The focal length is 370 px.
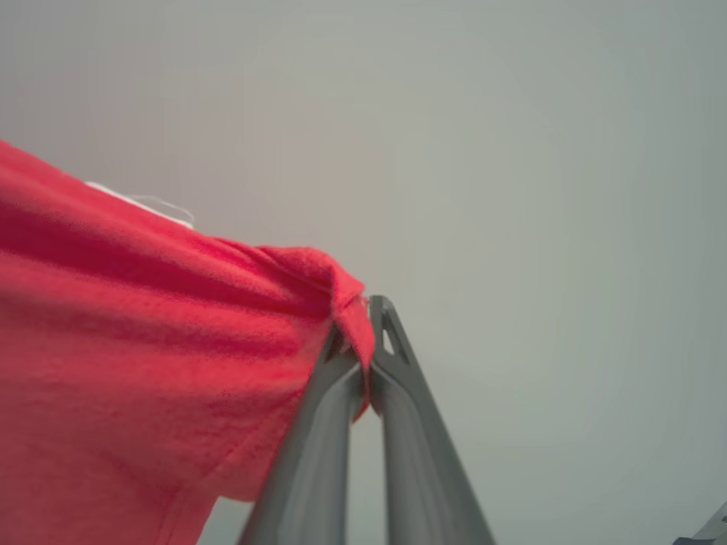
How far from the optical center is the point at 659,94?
0.20 meters

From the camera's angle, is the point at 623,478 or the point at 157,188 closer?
the point at 157,188

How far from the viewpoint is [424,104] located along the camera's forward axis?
202 millimetres

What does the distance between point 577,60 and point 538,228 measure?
0.303ft

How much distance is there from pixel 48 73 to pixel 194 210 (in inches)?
4.25

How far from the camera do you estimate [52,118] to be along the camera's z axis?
208mm

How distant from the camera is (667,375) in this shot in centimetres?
27.8

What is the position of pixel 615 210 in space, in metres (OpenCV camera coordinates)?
(0.151, -0.037, 0.224)

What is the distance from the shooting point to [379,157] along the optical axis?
21.5cm

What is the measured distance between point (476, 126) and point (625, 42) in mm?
82

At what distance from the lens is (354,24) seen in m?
0.19

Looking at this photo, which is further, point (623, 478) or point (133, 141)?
point (623, 478)

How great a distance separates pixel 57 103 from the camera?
0.20m

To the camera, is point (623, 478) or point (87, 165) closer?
point (87, 165)

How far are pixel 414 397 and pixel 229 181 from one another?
19.3 cm

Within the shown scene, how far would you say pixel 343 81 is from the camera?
7.81 inches

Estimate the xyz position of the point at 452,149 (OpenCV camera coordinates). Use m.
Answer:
(0.050, -0.070, 0.212)
